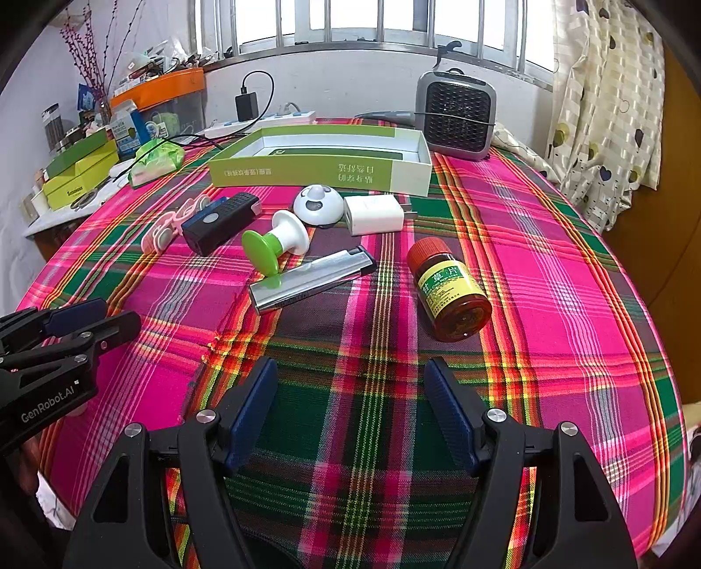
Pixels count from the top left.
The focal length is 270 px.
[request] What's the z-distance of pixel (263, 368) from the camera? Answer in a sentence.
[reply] The distance between the lens and pixel (263, 368) is 4.0 in.
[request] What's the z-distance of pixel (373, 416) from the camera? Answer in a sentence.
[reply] The distance between the lens and pixel (373, 416) is 4.2 in.
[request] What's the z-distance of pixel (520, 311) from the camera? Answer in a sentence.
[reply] The distance between the lens and pixel (520, 311) is 5.7 in.
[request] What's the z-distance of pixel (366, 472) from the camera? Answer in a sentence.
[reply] The distance between the lens and pixel (366, 472) is 3.6 in.
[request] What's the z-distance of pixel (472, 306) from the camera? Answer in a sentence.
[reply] The distance between the lens and pixel (472, 306) is 4.5 in.
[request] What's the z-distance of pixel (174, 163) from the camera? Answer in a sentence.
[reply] The distance between the lens and pixel (174, 163) is 12.9 in.
